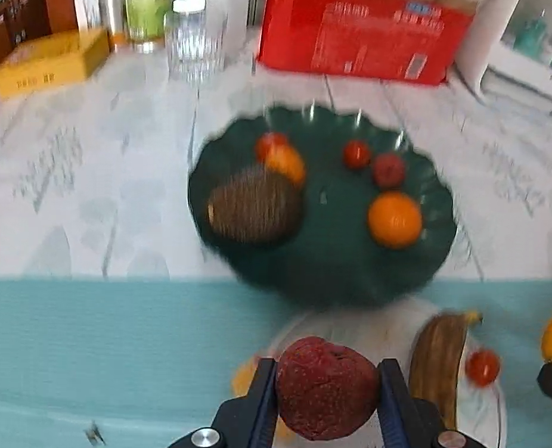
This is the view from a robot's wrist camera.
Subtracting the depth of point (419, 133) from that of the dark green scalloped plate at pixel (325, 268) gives -5.4 inches.
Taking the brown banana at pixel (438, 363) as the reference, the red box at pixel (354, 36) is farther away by 8.3 inches.
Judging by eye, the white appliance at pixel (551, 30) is 15.0 inches from the camera.
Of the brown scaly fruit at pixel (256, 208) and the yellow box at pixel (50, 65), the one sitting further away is the yellow box.
